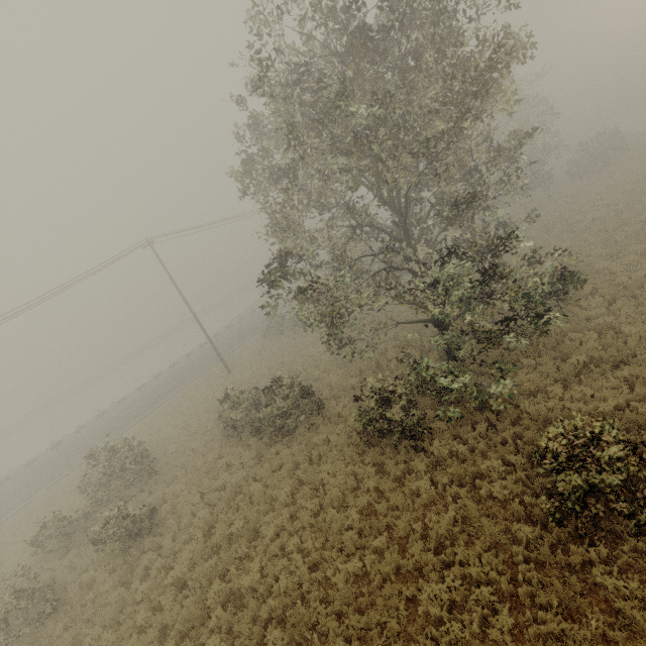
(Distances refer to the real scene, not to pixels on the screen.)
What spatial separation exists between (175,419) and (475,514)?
2150cm

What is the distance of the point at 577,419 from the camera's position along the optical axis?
730 cm

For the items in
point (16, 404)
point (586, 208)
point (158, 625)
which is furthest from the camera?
point (16, 404)

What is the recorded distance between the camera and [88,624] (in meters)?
11.4

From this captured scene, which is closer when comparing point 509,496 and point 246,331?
point 509,496

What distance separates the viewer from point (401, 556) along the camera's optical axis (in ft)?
28.7

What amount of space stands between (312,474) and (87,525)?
1262 cm

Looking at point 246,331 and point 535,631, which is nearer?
point 535,631

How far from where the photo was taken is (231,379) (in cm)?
2567

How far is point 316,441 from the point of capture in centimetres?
1379

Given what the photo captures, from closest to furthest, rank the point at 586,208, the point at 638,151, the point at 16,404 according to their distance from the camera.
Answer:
the point at 586,208 < the point at 638,151 < the point at 16,404

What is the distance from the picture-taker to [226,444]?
17.7 meters

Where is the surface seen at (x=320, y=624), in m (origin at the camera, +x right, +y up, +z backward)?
(-0.06, -7.44, -7.98)

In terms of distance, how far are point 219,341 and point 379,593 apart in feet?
113

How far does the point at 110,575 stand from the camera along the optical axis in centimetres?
1291

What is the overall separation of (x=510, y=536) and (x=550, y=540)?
3.24 feet

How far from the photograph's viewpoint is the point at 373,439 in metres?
12.3

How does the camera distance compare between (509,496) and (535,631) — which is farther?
(509,496)
